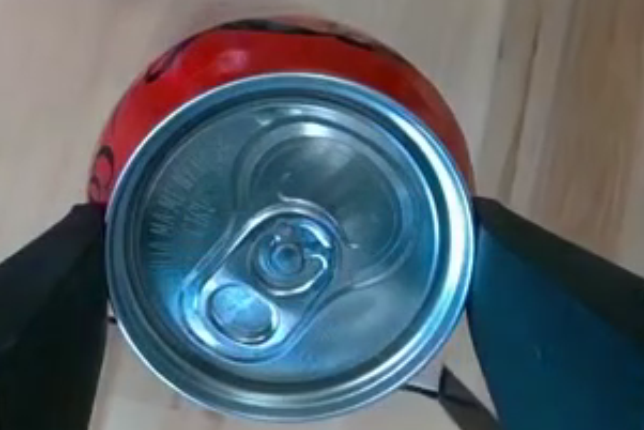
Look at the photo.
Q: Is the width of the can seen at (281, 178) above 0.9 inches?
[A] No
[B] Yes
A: B
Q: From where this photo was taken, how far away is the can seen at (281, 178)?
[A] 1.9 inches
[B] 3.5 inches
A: B
